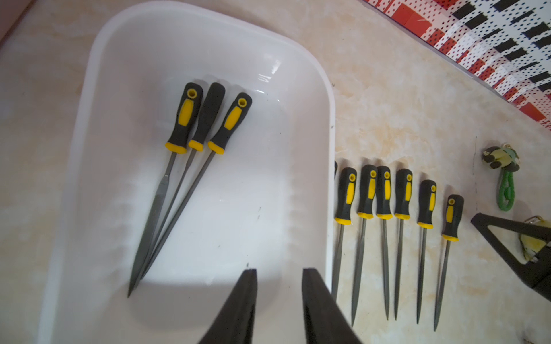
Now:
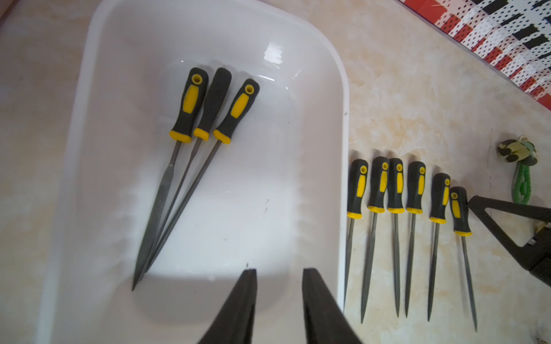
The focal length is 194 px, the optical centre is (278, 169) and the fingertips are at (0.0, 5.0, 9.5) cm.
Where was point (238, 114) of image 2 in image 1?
[231, 126]
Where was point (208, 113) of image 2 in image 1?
[203, 125]
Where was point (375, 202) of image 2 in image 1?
[364, 208]
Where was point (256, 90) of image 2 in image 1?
[249, 103]
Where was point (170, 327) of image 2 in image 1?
[166, 332]
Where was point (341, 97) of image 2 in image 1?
[327, 110]
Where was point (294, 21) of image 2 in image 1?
[283, 41]
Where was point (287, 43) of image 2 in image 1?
[277, 60]
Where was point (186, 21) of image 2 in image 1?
[181, 42]
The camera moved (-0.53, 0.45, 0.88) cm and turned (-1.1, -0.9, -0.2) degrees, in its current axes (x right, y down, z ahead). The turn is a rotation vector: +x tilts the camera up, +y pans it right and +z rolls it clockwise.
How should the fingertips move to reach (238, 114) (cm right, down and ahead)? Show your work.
In image 1: (231, 126)
Lens distortion: small
Corrected for the turn = (231, 126) rotated by (1.1, 0.9, 0.2) degrees = (234, 122)
Disparity in y = 122 - 114 = 8 px, too small to triangulate
Depth ≈ 17.3 cm
Right of the camera ≈ -3.6 cm
Down from the camera ≈ -4.6 cm
Offset = (right, down, depth) - fingertips = (-3.6, -4.6, 17.3) - (0.0, 5.0, 9.5) = (-3.6, -9.6, 7.8) cm
Between the fingers? no
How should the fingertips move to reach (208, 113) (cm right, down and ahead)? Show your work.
In image 1: (203, 125)
Lens distortion: small
Corrected for the turn = (203, 125) rotated by (1.1, 0.9, 0.2) degrees = (206, 121)
Disparity in y = 121 - 113 = 8 px, too small to triangulate
Depth ≈ 16.4 cm
Right of the camera ≈ -5.9 cm
Down from the camera ≈ -4.5 cm
Offset = (right, down, depth) - fingertips = (-5.9, -4.5, 16.4) - (0.0, 5.0, 9.5) = (-5.9, -9.5, 6.9) cm
Between the fingers? no
